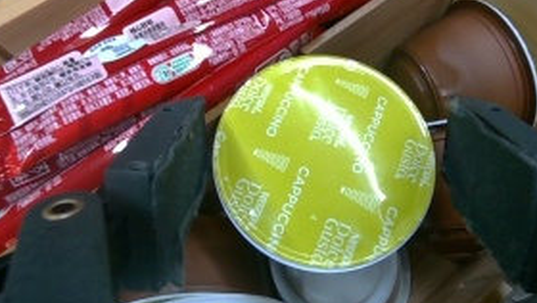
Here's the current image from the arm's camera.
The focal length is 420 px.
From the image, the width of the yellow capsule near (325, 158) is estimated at 1.8 inches.
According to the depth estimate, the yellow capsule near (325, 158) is 3.8 inches from the camera.
